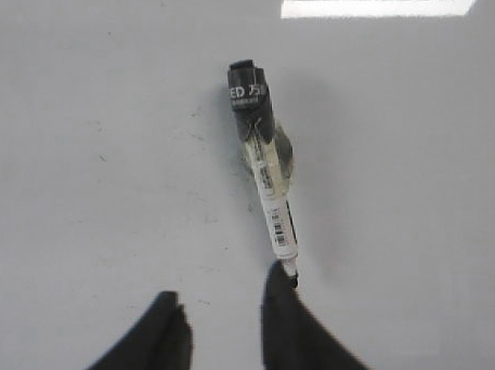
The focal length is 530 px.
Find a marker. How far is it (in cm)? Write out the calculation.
Location: (268, 153)
Opposite edges: (239, 61), (297, 247)
Size in the image = sqrt((297 - 239)**2 + (247 - 61)**2) = 195 px
Actual size ~ 11.0 cm
Distance from the camera = focal length * actual size / size in the image = 530 * 11.0 / 195 = 29.9 cm
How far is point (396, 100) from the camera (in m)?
0.297
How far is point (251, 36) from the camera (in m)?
0.288
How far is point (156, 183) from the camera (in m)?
0.316
